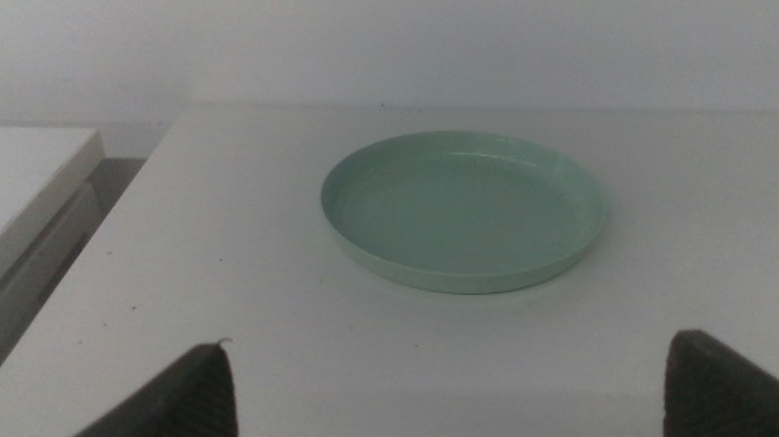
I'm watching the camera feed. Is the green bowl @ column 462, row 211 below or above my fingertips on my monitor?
Above

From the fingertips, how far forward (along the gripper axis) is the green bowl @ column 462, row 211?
Approximately 34.5 cm

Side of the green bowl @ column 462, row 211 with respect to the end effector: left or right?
Right

